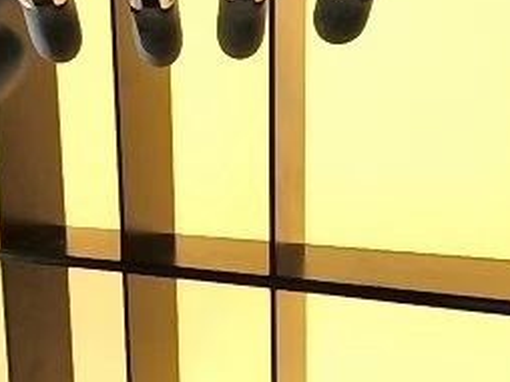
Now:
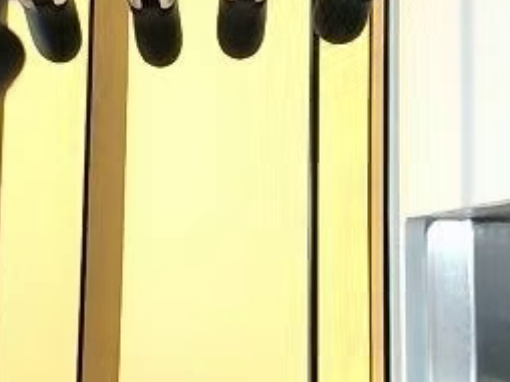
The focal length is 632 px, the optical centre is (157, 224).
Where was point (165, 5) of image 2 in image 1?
on the gripper
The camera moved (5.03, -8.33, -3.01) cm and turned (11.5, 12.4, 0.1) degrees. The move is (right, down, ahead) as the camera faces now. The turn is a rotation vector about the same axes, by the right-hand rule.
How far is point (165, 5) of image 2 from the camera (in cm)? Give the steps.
Match in image 1: it moves with the camera, so can't triangulate
Depth ≈ 15.5 cm
